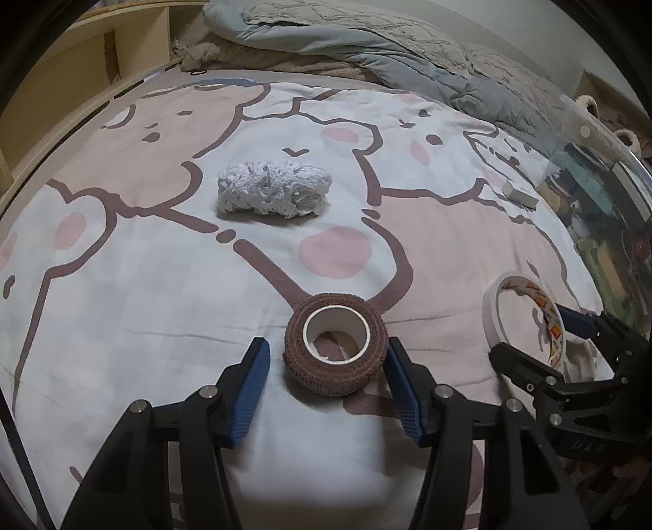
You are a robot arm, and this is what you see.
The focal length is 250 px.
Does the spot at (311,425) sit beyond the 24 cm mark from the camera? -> No.
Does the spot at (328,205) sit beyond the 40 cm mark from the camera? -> No.
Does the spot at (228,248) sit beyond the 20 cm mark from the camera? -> No.
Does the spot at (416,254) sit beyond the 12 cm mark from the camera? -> Yes.
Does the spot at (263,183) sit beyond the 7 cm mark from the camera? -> Yes.
